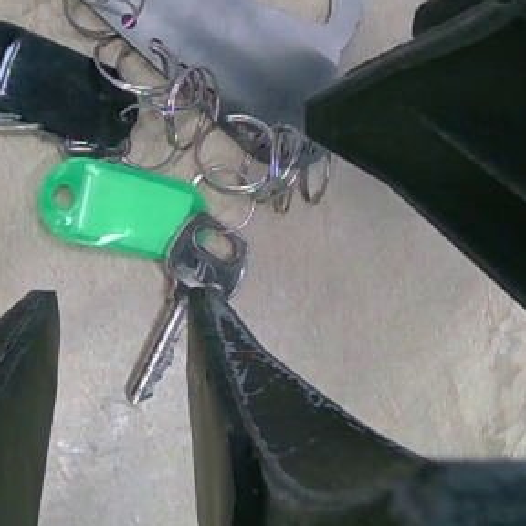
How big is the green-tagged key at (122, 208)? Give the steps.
Actual size: about 3.9 cm
Opposite edges: (41, 192), (184, 221)
Size in the image = sqrt((184 - 41)^2 + (221 - 192)^2) = 146 px
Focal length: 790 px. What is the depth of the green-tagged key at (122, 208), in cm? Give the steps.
Depth = focal length * actual size / size in the image = 790 * 3.9 / 146 = 21.1 cm
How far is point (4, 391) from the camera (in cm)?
9.4
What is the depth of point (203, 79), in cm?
22.1
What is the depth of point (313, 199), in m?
0.233
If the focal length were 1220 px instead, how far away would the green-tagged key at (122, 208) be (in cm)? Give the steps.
Depth = focal length * actual size / size in the image = 1220 * 3.9 / 146 = 32.6 cm
